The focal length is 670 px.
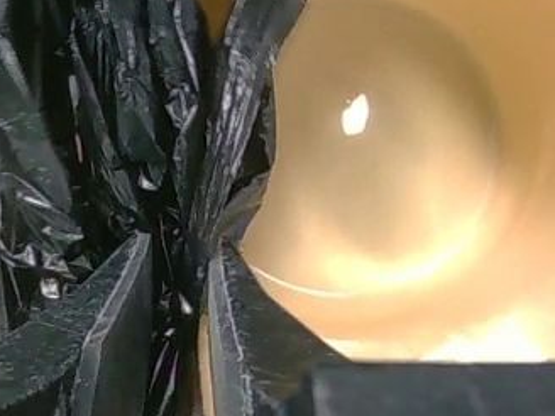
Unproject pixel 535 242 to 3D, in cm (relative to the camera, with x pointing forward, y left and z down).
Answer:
(40.1, -14.7, 1.9)

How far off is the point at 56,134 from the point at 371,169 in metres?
0.290

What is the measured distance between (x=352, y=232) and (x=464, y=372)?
0.373m

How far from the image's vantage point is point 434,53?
1.332ft

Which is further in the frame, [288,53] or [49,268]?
[288,53]

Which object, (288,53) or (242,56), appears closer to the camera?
(242,56)

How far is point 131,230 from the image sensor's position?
14.2cm

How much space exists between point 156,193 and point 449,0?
291 mm

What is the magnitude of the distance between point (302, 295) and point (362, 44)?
0.513ft

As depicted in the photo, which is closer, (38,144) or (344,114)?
(38,144)

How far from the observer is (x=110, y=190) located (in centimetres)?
14.0

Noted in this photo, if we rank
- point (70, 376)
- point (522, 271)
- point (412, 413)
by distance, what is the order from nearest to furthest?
point (412, 413) < point (70, 376) < point (522, 271)

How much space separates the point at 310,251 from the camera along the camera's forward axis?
1.336 ft

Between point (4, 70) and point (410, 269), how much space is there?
31.1cm

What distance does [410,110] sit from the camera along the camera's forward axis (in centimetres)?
40.6

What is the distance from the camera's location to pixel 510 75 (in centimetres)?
38.8

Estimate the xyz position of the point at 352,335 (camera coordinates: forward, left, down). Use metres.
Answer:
(0.404, -0.043, 0.075)

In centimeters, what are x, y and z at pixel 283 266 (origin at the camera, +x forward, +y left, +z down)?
(40.8, -0.3, 3.5)

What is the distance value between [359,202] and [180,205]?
279 millimetres

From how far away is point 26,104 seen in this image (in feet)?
0.436

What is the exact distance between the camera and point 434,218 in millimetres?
404

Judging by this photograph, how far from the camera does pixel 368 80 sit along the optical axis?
0.408 metres

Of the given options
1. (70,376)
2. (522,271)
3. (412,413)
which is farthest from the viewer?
(522,271)
